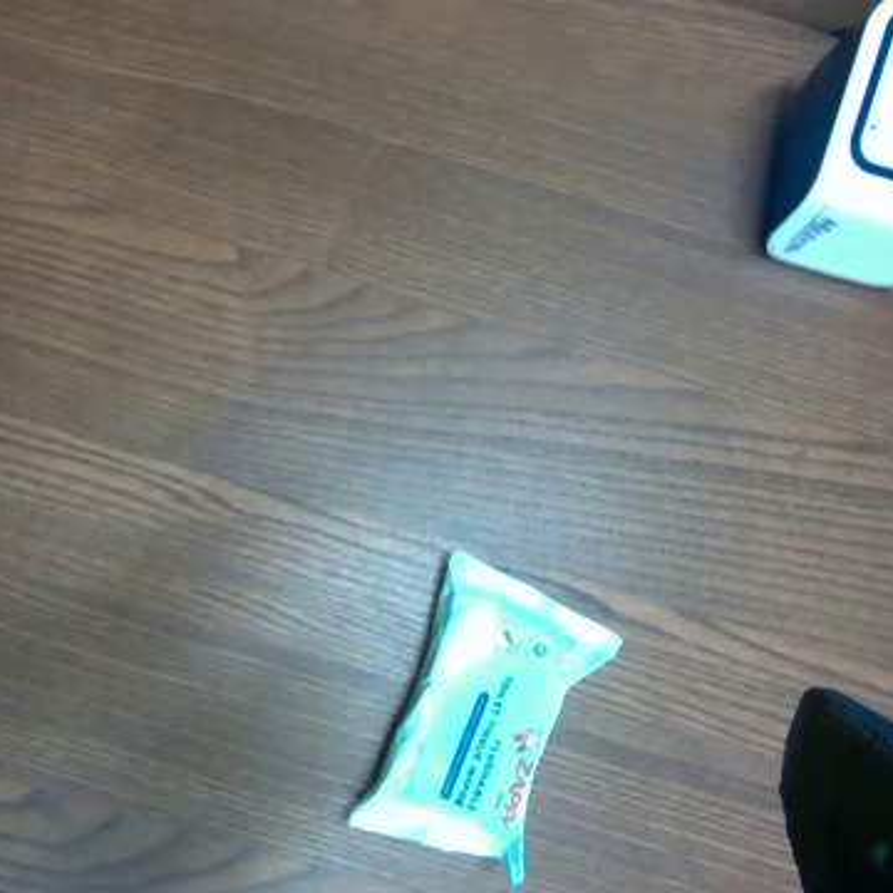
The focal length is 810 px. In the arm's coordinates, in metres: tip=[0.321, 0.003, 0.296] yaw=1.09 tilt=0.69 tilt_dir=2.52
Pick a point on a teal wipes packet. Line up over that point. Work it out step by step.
Teal wipes packet: pixel (514, 646)
Where the gripper would land: (276, 661)
Error right in the picture ~ 0.109 m
Error up in the picture ~ 0.009 m
Picture right, in the arm's axes = (cos(yaw), sin(yaw)) = (cos(1.09), sin(1.09)) = (0.462, 0.887)
Picture up, in the arm's axes = (-sin(yaw), cos(yaw)) = (-0.887, 0.462)
Move = error right * picture right + error up * picture up = 0.109 * (0.462, 0.887) + 0.009 * (-0.887, 0.462) = (0.042, 0.101) m
New position = tip + move = (0.321, 0.003) + (0.042, 0.101) = (0.363, 0.104) m
Distance to move = sqrt(0.042**2 + 0.101**2) = 0.109 m
Already lined up (within 0.02 m)? 0.109 >= 0.02, so no
